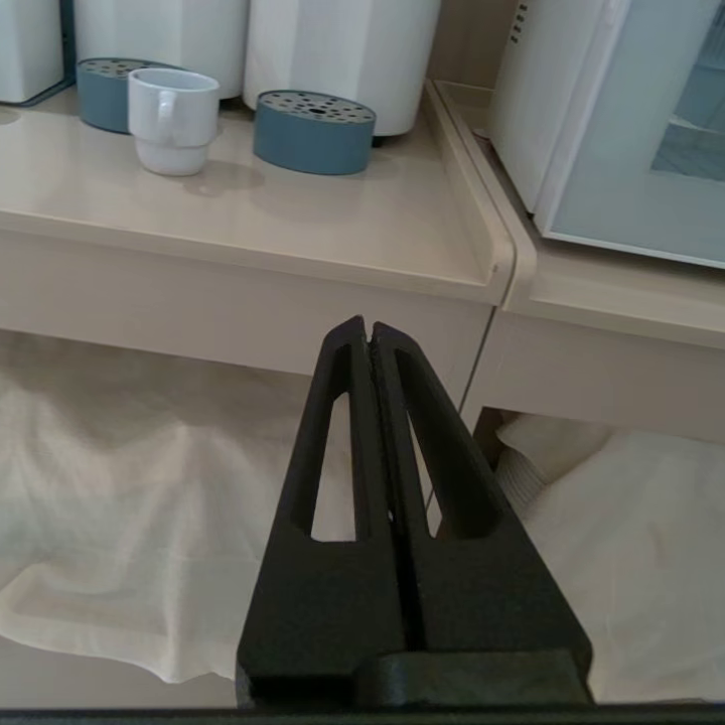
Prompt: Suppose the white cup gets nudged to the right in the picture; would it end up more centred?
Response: yes

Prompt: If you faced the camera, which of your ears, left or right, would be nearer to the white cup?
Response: right

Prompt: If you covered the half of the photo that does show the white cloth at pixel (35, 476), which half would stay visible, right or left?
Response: right

